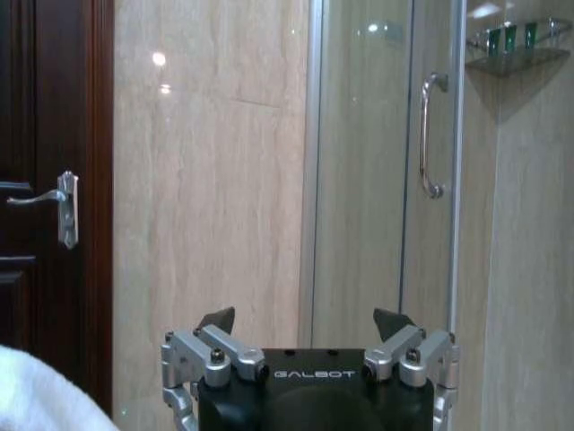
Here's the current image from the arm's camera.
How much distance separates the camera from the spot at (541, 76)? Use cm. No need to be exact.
101 cm or so.
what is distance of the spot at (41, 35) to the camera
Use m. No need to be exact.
The spot at (41, 35) sits about 0.69 m away.
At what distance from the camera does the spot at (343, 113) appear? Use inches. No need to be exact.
29 in.
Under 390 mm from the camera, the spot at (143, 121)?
No.
